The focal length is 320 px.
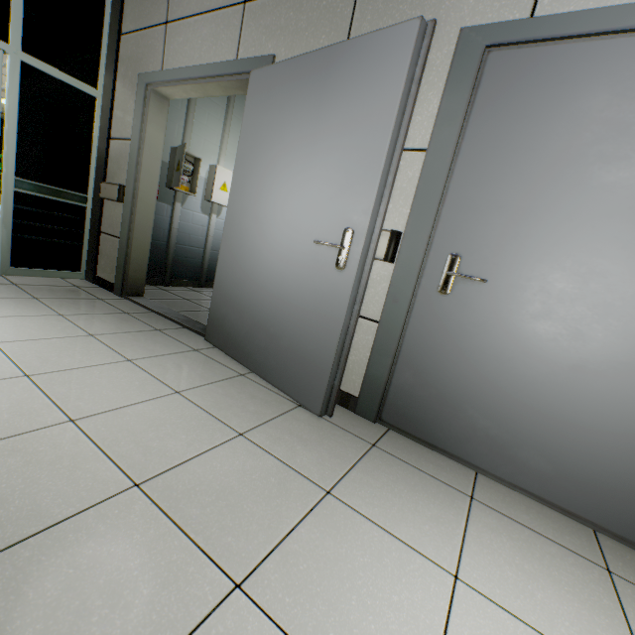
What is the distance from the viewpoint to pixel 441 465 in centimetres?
167

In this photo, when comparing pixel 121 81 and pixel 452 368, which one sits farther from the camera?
pixel 121 81

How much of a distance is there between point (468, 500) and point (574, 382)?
28.6 inches

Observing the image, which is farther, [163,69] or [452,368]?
[163,69]

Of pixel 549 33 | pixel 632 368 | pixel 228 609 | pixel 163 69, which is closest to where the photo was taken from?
pixel 228 609

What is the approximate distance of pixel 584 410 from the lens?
56.6 inches

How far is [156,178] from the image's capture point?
330 centimetres

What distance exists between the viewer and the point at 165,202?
4.20m

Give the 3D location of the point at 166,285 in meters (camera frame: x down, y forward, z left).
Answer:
(-0.46, 4.52, 2.15)

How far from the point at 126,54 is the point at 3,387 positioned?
11.5 ft

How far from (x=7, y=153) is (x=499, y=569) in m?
4.67

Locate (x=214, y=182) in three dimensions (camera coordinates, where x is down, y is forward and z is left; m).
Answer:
(-1.94, 4.54, 1.47)

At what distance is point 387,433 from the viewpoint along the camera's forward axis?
1.88 metres

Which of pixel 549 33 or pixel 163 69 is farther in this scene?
pixel 163 69

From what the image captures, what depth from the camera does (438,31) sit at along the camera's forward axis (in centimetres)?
171

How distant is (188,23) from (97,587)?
3.78 m

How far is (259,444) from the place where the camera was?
1493mm

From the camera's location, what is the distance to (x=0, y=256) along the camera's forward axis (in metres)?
3.14

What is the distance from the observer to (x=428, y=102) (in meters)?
1.75

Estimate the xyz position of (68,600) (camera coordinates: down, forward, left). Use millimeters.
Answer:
(665, 746, 584)

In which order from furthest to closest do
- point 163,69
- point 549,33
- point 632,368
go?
1. point 163,69
2. point 549,33
3. point 632,368

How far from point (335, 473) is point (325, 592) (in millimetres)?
522

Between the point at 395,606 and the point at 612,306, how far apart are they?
4.76 ft
